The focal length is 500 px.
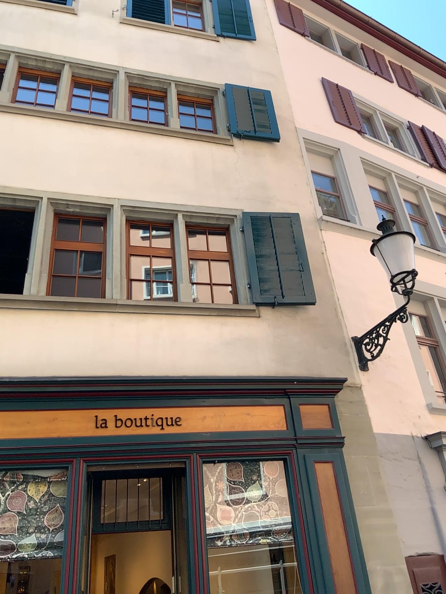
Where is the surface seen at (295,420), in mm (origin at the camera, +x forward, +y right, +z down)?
(4973, 711, 1247)

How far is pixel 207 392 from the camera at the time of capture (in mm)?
4969

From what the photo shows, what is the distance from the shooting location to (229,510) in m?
4.59

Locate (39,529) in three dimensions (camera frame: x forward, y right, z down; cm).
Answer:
(418, -155, 197)

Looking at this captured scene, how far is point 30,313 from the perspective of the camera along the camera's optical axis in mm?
4957

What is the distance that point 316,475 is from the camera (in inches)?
185

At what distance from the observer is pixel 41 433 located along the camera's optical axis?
4.42 m

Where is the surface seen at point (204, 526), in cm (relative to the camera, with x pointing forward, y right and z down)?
(436, -17, 203)

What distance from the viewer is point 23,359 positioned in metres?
4.72

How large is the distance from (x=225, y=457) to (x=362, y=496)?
4.56ft

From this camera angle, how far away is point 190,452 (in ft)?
15.2

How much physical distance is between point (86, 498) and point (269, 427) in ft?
5.98

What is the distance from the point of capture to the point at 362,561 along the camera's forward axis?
4414mm

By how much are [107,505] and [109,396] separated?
0.96m

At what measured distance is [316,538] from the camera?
443 centimetres
